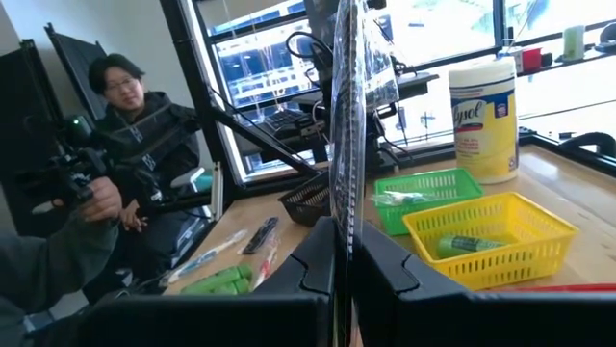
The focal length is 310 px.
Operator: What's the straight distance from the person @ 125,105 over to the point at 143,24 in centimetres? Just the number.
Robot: 198.1
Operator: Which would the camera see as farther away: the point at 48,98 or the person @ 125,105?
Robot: point at 48,98
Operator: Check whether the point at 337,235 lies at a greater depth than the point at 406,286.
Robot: Yes
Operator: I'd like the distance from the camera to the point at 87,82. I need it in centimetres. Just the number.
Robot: 229.3
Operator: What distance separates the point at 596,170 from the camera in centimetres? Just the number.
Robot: 52.3
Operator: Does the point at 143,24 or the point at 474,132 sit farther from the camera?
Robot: point at 143,24
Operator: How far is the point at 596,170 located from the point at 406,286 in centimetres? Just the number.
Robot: 65.2
